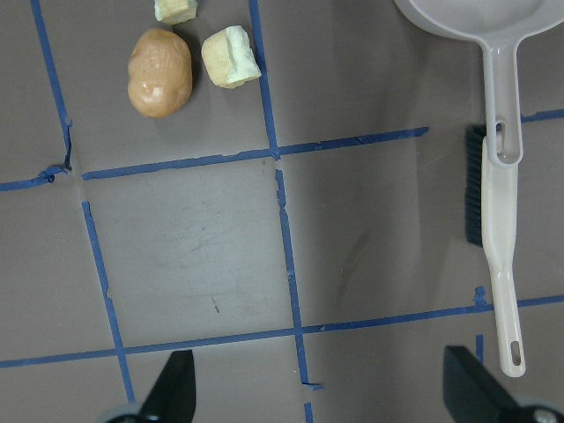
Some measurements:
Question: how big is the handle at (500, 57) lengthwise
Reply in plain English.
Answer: The object referred to as the handle at (500, 57) is roughly 0.12 meters long.

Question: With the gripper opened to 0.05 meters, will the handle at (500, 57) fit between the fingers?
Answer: Yes

